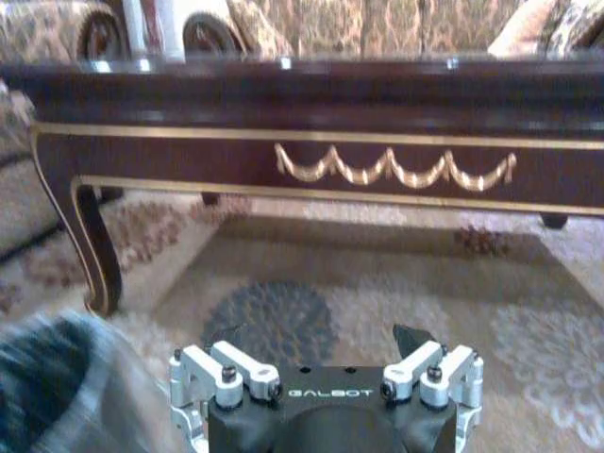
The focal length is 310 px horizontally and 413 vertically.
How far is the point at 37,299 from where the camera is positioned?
0.93 metres

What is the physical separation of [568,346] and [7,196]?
5.627 feet

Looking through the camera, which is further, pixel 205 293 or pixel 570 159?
pixel 205 293

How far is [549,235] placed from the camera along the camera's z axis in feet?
3.86

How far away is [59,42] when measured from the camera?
48.69 inches

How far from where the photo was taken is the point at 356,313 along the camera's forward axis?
859 millimetres

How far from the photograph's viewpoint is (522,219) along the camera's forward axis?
1279 mm

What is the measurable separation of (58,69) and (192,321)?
1.748 feet

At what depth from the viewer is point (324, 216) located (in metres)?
1.35

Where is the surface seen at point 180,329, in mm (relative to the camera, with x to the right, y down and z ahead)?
(-337, 202, 825)

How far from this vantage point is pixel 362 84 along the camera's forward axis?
1.788 feet

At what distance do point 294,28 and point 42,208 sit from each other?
5.230 ft

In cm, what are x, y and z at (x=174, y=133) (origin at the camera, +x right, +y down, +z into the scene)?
(-28.1, -15.7, 65.2)

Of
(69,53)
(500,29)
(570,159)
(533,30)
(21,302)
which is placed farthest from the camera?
(500,29)

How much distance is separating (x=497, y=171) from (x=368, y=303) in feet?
1.46

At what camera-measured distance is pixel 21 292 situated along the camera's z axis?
964 millimetres

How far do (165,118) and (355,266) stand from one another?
67.4 cm

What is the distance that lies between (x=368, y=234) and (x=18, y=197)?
50.12 inches

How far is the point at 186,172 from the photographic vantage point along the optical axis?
2.217 ft

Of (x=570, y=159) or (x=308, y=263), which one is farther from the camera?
(x=308, y=263)

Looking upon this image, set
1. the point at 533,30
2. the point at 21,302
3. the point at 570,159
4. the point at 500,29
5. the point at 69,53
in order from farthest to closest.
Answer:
the point at 500,29 → the point at 533,30 → the point at 69,53 → the point at 21,302 → the point at 570,159

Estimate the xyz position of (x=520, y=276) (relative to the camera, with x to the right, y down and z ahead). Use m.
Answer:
(0.702, 0.110, 0.978)

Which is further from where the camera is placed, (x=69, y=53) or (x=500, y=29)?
(x=500, y=29)
